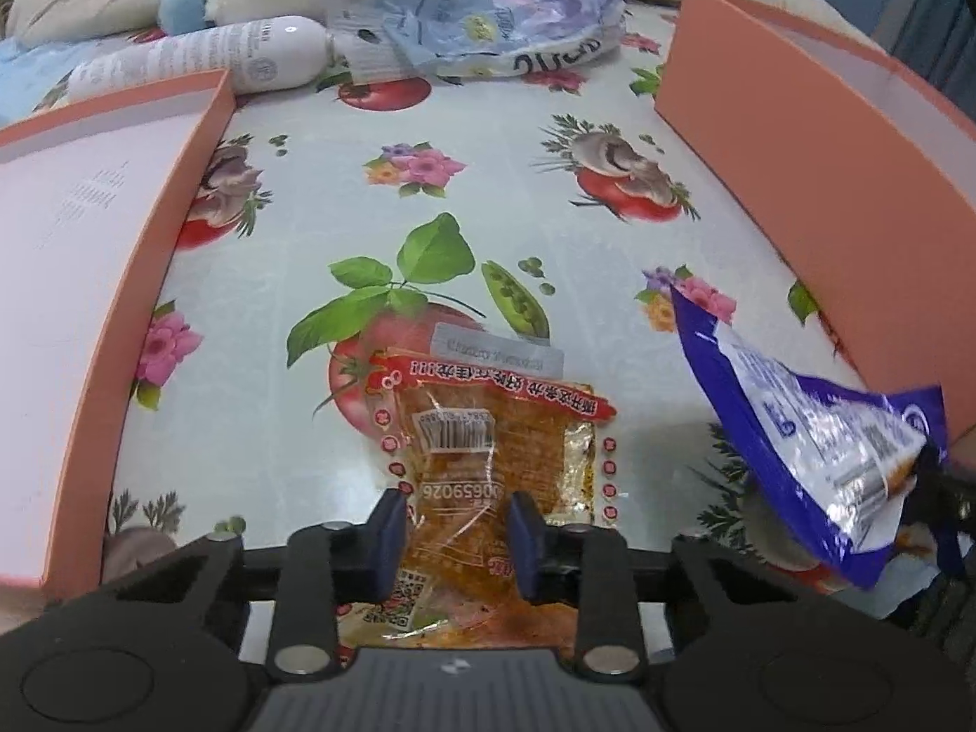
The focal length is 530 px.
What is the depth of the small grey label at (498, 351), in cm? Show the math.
Actual size ≈ 4.7 cm
Opposite edges: (432, 338), (563, 364)
Size in pixels = √((563 - 432)² + (364 - 338)²) = 134 px
Distance from the camera = focal length × actual size / size in pixels = 530 × 4.7 / 134 = 18.6 cm
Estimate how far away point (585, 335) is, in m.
0.229
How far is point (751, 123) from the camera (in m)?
0.273
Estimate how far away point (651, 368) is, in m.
0.221
